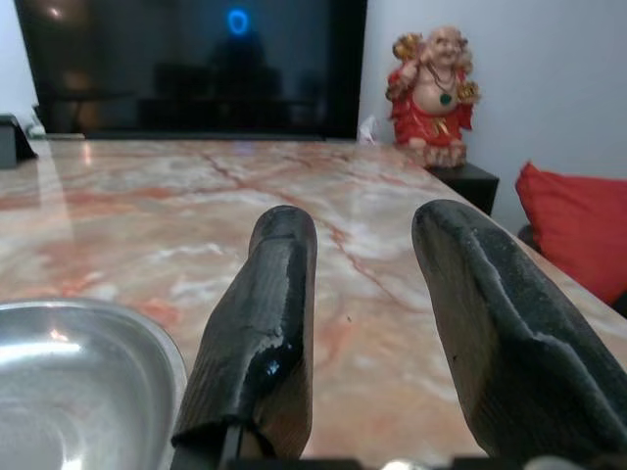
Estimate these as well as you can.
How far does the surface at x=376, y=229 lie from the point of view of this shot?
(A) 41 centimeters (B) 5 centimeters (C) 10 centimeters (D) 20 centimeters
(A) 41 centimeters

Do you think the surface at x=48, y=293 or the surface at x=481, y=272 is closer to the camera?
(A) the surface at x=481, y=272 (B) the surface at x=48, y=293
(A) the surface at x=481, y=272

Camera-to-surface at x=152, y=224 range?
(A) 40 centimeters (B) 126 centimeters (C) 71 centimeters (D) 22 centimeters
(A) 40 centimeters

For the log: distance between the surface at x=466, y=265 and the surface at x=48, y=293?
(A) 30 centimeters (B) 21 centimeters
(A) 30 centimeters

